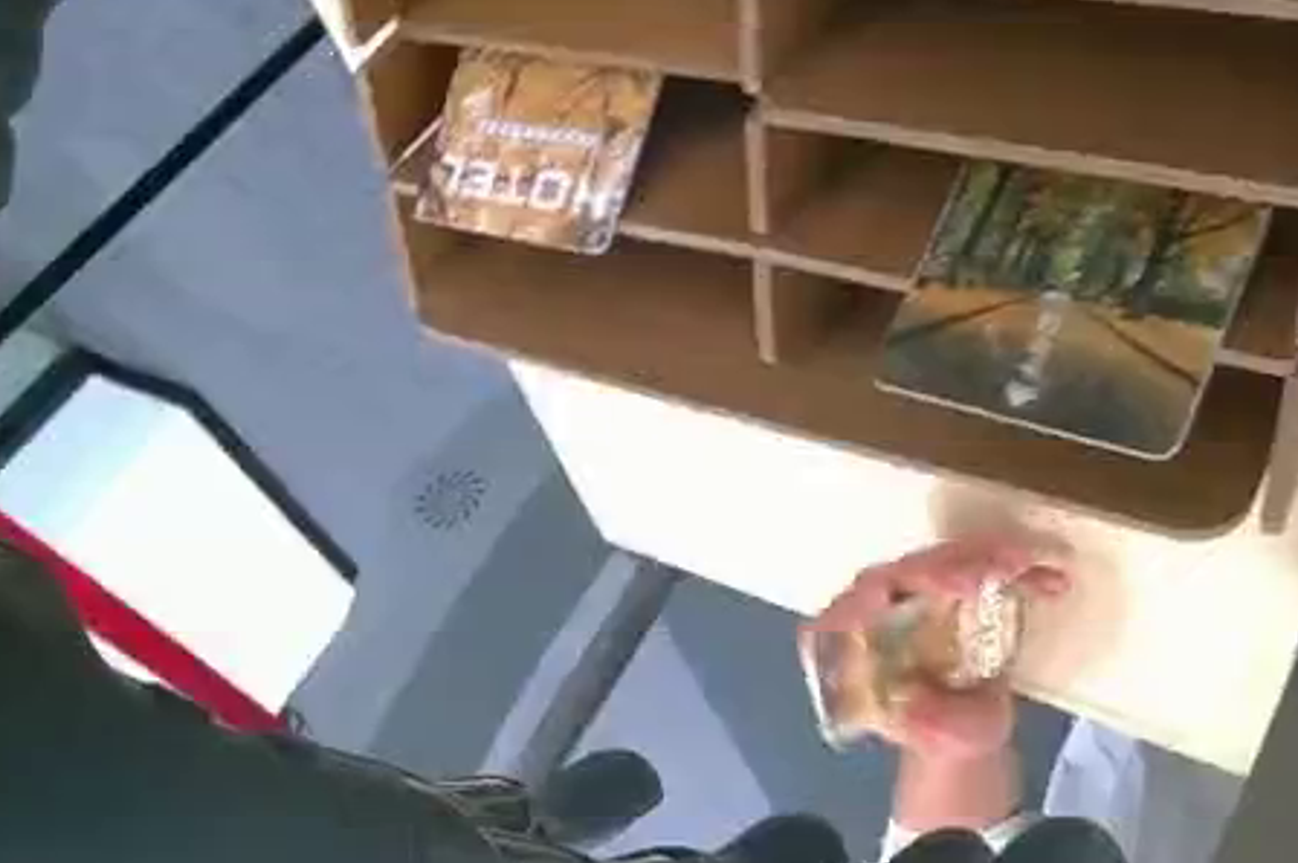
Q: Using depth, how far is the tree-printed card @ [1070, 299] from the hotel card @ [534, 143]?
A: 0.115 metres
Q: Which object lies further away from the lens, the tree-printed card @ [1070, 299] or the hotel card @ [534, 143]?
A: the hotel card
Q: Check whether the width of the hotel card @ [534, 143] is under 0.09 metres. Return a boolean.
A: true
